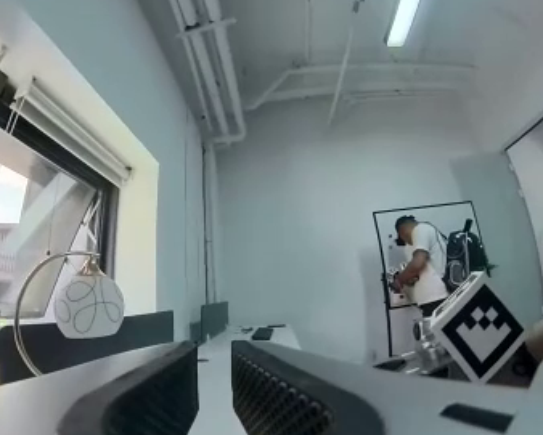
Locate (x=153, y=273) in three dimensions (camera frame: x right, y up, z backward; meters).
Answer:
(-0.547, -0.269, -1.027)

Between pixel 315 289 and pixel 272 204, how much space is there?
99.2 centimetres

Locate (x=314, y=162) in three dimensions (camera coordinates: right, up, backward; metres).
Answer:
(0.490, 0.615, -2.774)

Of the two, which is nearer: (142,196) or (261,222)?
(142,196)

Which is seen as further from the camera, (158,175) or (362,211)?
(362,211)

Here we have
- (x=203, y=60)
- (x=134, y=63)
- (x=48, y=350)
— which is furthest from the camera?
(x=203, y=60)

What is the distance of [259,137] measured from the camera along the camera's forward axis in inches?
112.62

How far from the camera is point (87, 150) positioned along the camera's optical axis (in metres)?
0.834

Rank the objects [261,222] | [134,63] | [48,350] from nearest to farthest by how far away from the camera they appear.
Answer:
[48,350] → [134,63] → [261,222]

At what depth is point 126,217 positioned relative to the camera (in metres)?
1.108

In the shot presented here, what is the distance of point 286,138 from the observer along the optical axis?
2.857m

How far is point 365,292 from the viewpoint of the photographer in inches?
95.11

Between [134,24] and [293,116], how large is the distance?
2195mm

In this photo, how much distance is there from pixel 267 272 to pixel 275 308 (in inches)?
15.01

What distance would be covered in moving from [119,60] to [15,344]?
113.7 centimetres

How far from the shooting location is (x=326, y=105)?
2.983 m

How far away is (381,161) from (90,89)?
9.354 ft

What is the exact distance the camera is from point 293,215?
2.612 metres

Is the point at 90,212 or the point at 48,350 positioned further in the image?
the point at 90,212

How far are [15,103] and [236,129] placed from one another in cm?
229.8

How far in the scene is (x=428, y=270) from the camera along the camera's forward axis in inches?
68.66

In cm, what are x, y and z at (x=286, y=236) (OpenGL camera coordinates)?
(16.1, -20.0, -255.5)

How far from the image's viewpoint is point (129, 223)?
1097 millimetres
